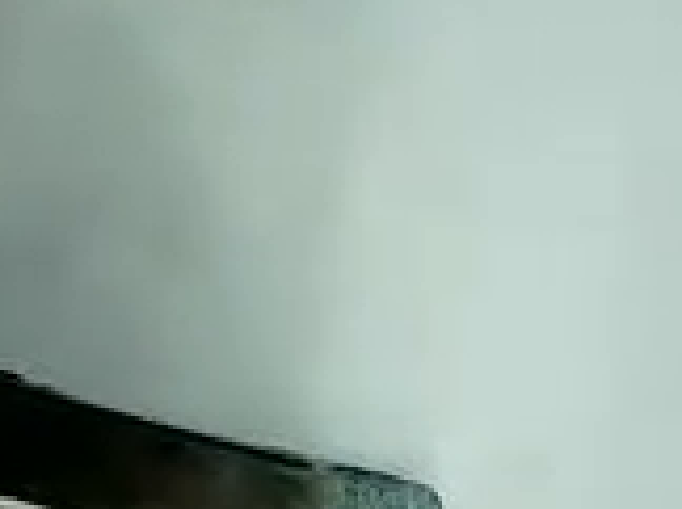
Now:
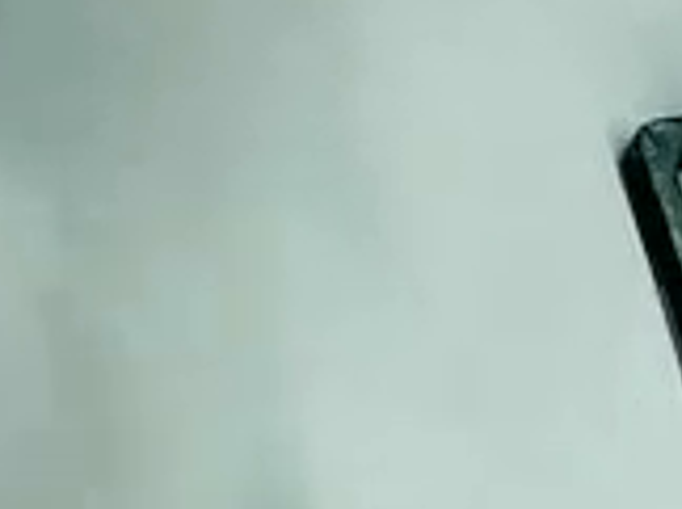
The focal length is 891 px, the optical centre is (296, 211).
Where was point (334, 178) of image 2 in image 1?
out of view
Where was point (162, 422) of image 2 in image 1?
out of view
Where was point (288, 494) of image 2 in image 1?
out of view
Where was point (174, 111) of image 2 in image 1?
out of view
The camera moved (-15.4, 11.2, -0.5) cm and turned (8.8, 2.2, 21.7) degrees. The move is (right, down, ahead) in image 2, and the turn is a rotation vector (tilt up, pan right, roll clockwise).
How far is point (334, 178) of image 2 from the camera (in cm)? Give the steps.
Same point in image 1: out of view, so can't triangulate
Depth ≈ 18.7 cm
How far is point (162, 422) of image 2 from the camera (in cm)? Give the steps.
Same point in image 1: out of view, so can't triangulate
Depth ≈ 16.5 cm
